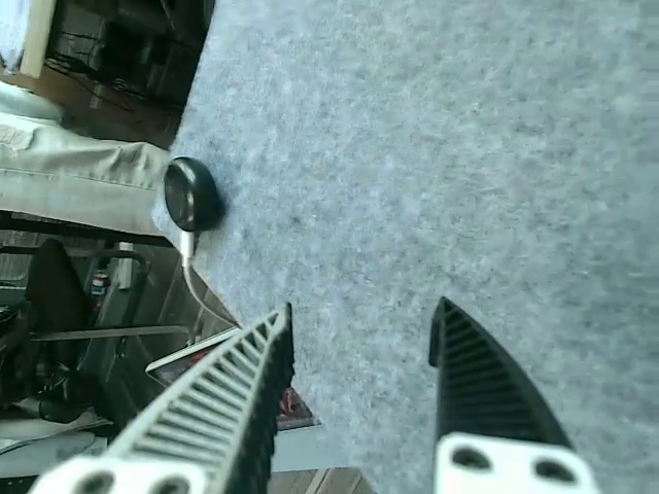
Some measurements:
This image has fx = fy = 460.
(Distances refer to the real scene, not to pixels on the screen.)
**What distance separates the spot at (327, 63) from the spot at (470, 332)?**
About 155 mm.

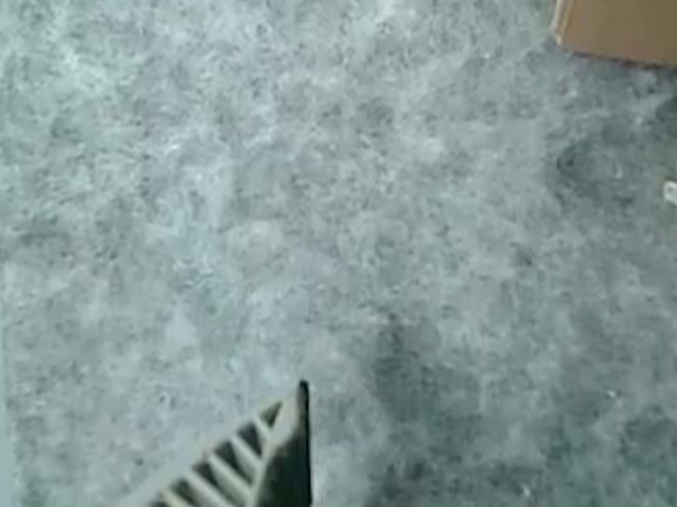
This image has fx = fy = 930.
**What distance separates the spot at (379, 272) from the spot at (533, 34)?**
About 48 mm.

